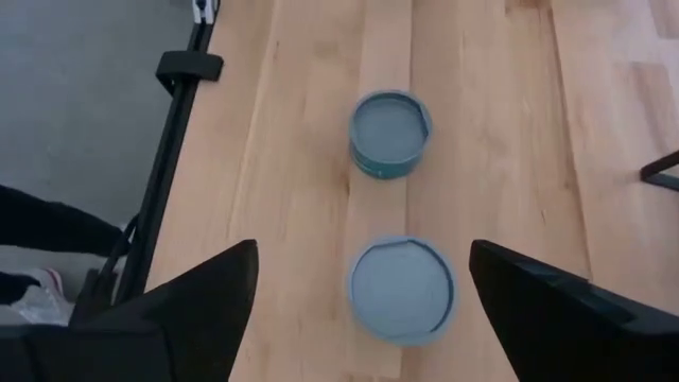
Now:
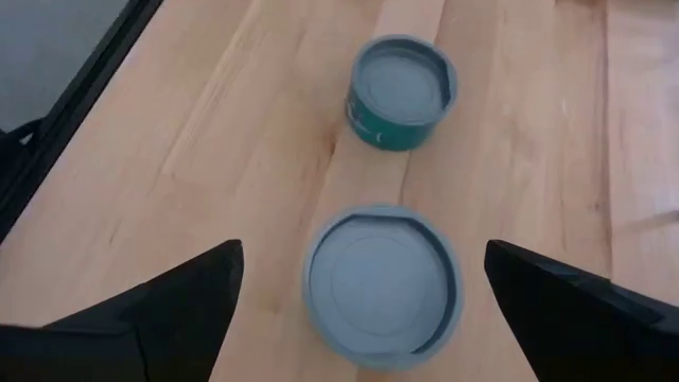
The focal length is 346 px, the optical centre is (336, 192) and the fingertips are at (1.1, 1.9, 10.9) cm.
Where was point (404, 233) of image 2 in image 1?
[412, 250]
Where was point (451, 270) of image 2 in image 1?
[448, 271]
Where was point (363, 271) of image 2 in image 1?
[388, 282]
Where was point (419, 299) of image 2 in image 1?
[429, 295]
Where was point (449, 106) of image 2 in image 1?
[429, 137]
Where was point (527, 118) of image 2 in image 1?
[496, 122]
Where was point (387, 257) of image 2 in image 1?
[403, 269]
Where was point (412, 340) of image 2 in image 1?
[428, 322]
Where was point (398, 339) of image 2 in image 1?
[418, 323]
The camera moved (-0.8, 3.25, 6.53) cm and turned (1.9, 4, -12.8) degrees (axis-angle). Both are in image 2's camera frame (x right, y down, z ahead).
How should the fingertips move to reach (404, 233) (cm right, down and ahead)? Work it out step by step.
Match in image 1: (412, 250)
Lens distortion: small
Without the rotation = (412, 250) rotated by (-1.9, -4, 12.8) degrees = (372, 274)
Parallax in y = 274 - 233 = 41 px
Pixels from centre = 274 - 192 = 82 px
Depth = (focal length × move down - pixels from centre × move ahead) / parallax = (346 × 3.25 - 82 × 6.53) / 41 = (1124.5 - 535.46) / 41 = 589.04 / 41 = 14.4 cm
Right of the camera = (x - centre x) × depth / focal length = (404 - 336) × 14.4 / 346 = 2.8 cm
Down from the camera = (y - centre y) × depth / focal length = (233 - 192) × 14.4 / 346 = 1.7 cm
From the fingertips = (right, down, depth) - fingertips = (2.8, 1.7, 14.4) - (1.1, 1.9, 10.9) = (1.7, -0.2, 3.5) cm
Between the fingers? no
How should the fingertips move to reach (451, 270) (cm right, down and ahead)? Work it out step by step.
Match in image 1: (448, 271)
Lens distortion: small
Without the rotation = (448, 271) rotated by (-1.9, -4, 12.8) degrees = (402, 302)
Parallax in x = 402 - 451 = -49 px
Pixels from centre = 402 - 336 = 66 px
Depth = (focal length × move right - pixels from centre × move ahead) / parallax = (346 × (-0.8) - 66 × 6.53) / (-49) = (-276.8 - 430.98) / (-49) = -707.78 / (-49) = 14.4 cm
Right of the camera = (x - centre x) × depth / focal length = (451 - 336) × 14.4 / 346 = 4.8 cm
Down from the camera = (y - centre y) × depth / focal length = (270 - 192) × 14.4 / 346 = 3.2 cm
From the fingertips = (right, down, depth) - fingertips = (4.8, 3.2, 14.4) - (1.1, 1.9, 10.9) = (3.7, 1.3, 3.5) cm
Between the fingers? no
